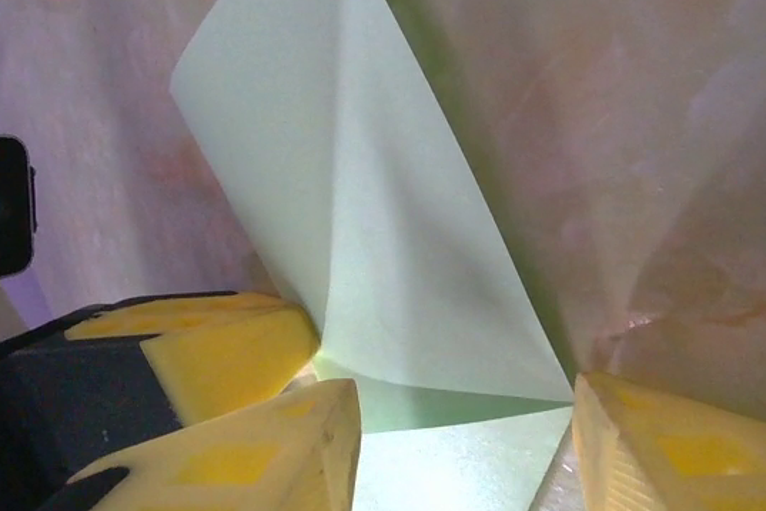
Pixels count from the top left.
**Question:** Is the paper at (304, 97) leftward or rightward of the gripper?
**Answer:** left

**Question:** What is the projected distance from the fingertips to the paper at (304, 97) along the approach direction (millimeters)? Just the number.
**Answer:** 55

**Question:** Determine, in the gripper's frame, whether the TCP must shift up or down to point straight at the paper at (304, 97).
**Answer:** up

